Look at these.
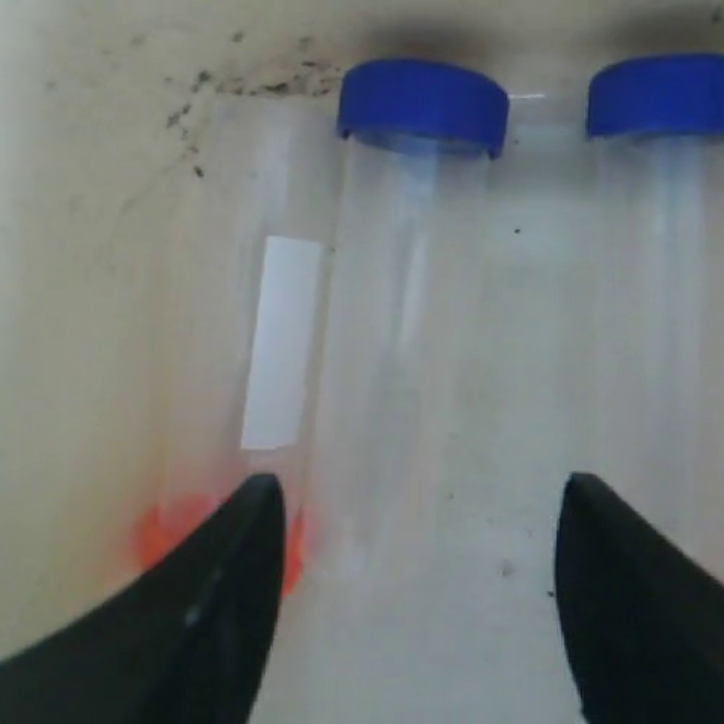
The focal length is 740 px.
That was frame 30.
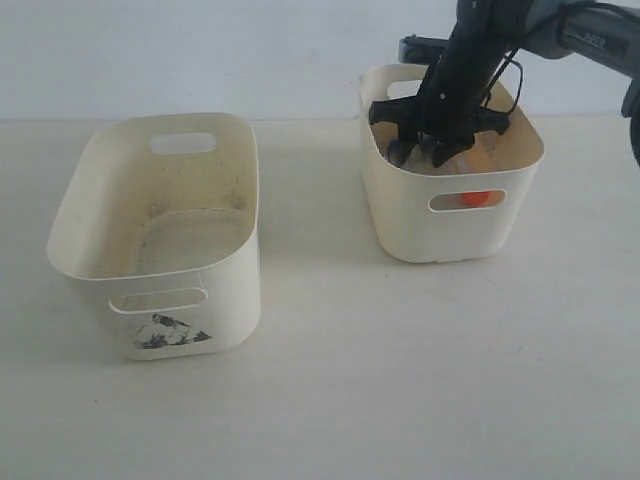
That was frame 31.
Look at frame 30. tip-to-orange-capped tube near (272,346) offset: 0.032 meters to the left, then 0.014 meters up, then 0.046 meters forward
